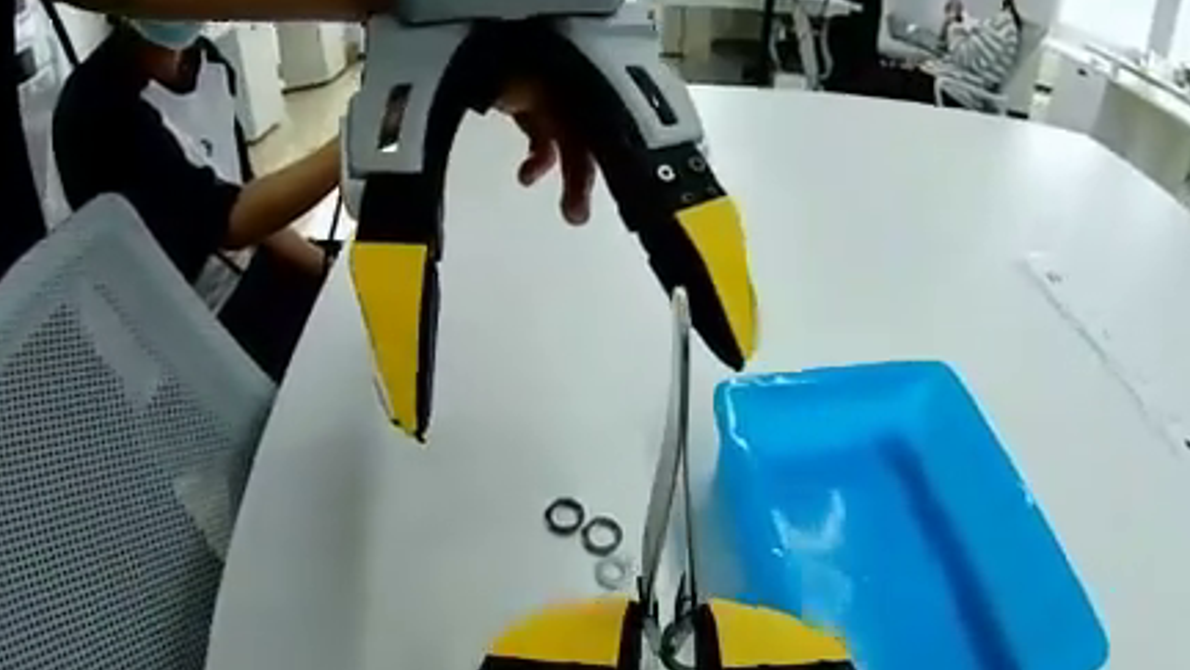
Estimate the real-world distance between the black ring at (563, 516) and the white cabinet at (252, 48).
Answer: approximately 347.4 centimetres
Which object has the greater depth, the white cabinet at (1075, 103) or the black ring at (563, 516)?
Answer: the white cabinet
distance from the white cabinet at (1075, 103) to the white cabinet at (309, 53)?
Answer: approximately 467.6 centimetres
